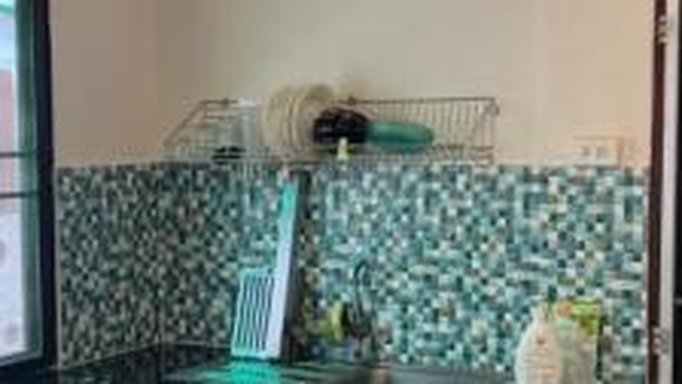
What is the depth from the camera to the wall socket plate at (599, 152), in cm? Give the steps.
Edges: (572, 149), (627, 151)
Physical size across the view ≈ 14.3 cm
Apparent size = √((627 - 572)² + (151 - 149)²) = 55 px
Focal length ≈ 1130 px
Depth = focal length · physical size / apparent size = 1130 · 14.3 / 55 = 293.8 cm
